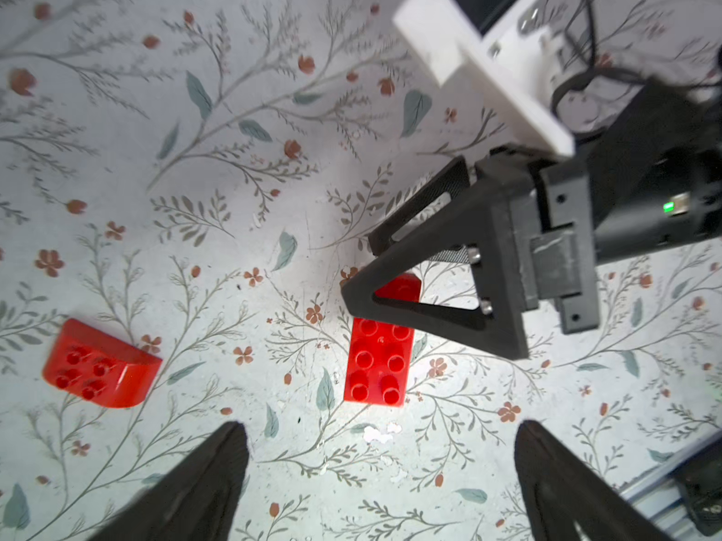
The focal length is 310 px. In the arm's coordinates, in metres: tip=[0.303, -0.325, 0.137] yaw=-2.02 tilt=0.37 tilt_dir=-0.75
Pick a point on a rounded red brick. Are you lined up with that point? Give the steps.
Rounded red brick: pixel (100, 364)
Where the gripper would land: (369, 316)
Gap right in the image ≈ -0.164 m
Gap up in the image ≈ -0.018 m
Image right, in the arm's axes = (cos(yaw), sin(yaw)) = (cos(-2.02), sin(-2.02)) = (-0.434, -0.901)
Image up, in the arm's axes = (-sin(yaw), cos(yaw)) = (0.901, -0.434)
Move = gap right × image right + gap up × image up = -0.164 × (-0.434, -0.901) + (-0.018) × (0.901, -0.434) = (0.055, 0.156) m
New position = tip + move = (0.303, -0.325) + (0.055, 0.156) = (0.358, -0.169) m
Distance to move = √(0.055² + 0.156²) = 0.165 m
Lined up (within 0.02 m)? 0.165 ≥ 0.02, so no
